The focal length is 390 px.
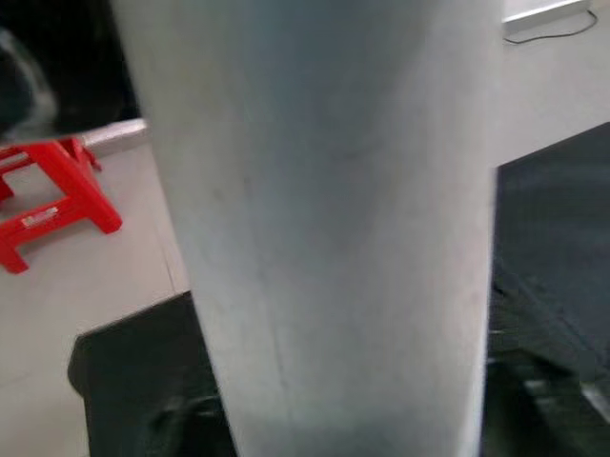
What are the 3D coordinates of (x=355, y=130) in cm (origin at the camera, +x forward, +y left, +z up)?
(5.1, -0.7, 1.2)

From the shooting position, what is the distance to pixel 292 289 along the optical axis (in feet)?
0.18

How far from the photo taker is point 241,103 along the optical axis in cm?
5.1

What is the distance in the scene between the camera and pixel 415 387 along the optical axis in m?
0.06

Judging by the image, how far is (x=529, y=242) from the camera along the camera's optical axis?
0.26 metres

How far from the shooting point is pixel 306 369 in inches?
2.20

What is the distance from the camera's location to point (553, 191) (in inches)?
11.26

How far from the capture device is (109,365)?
0.710 ft

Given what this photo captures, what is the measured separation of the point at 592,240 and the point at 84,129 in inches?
11.96

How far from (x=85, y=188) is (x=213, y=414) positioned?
90.8 cm

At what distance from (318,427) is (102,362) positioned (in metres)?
0.20

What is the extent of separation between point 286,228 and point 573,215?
292 mm

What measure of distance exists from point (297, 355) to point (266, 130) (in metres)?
0.03

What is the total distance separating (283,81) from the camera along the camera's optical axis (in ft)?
0.16

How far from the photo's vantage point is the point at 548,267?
0.25m

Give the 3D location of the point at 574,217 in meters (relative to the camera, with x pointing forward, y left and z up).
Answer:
(0.272, -0.189, 0.006)

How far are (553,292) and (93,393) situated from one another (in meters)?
0.27

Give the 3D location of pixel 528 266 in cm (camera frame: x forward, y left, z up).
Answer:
(25.0, -14.5, -2.6)
